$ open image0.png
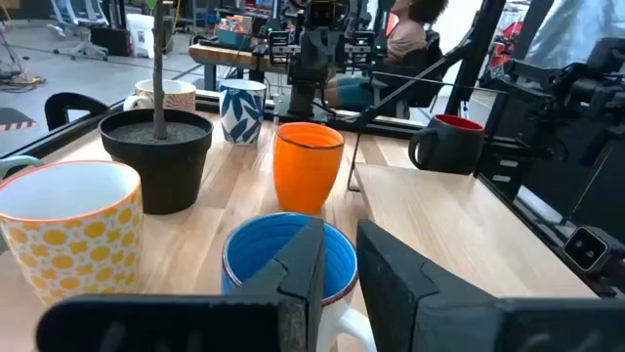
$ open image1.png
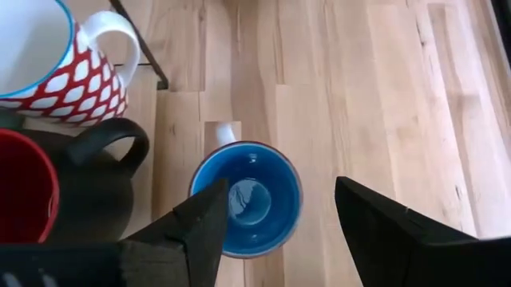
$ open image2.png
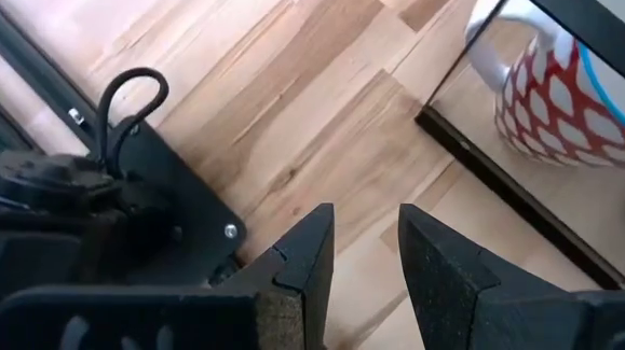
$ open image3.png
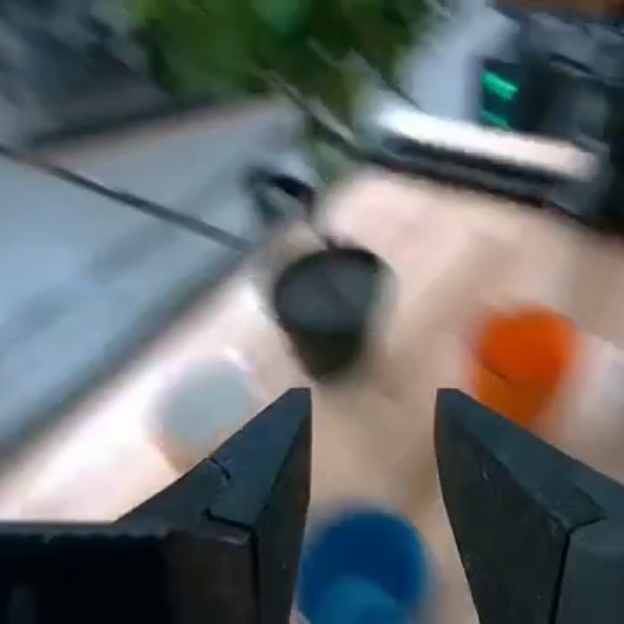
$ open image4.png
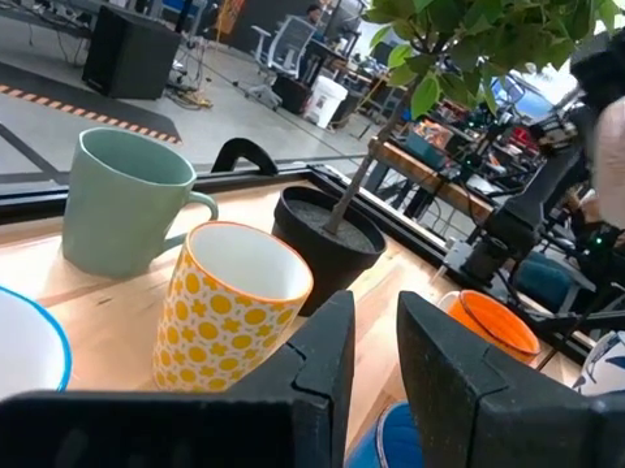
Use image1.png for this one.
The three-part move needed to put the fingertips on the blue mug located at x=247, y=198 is 25 mm left, 101 mm down and 152 mm forward.
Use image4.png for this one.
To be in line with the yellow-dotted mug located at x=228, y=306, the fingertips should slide 74 mm left.
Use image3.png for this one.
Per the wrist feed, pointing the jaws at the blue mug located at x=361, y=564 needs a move down.
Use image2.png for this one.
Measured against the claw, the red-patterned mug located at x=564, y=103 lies right.
